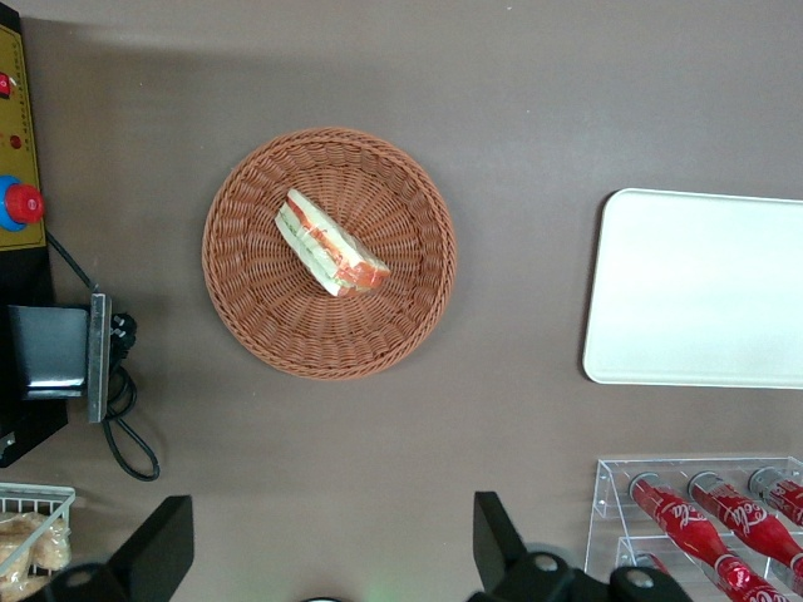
The real-world width of the round basket is close to 29 cm.
Between the sandwich and the round basket, the lens is nearest to the sandwich.
